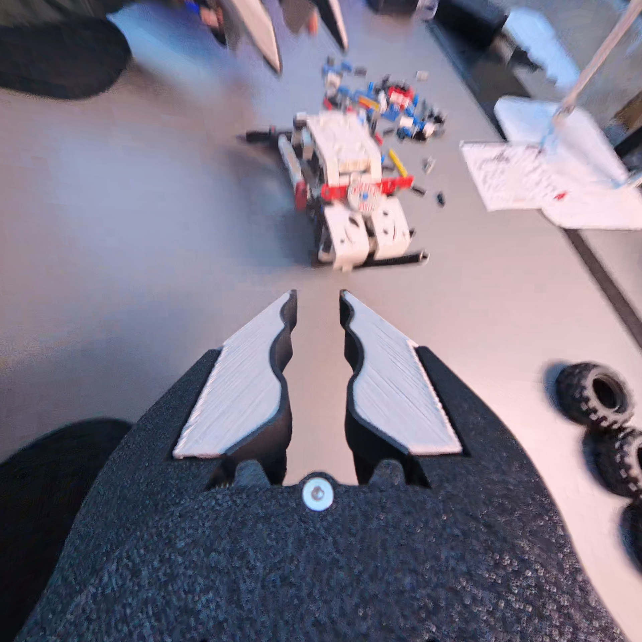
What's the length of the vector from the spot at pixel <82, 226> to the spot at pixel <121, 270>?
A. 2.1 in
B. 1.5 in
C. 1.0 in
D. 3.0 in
A
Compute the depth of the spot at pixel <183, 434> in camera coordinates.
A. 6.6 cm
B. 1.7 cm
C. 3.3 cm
A
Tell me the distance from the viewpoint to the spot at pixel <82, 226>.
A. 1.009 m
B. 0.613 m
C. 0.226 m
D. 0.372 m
C
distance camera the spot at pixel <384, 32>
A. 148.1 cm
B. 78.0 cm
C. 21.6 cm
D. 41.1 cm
D
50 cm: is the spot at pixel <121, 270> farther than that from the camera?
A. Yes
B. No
B
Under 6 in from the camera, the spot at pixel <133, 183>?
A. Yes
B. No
B
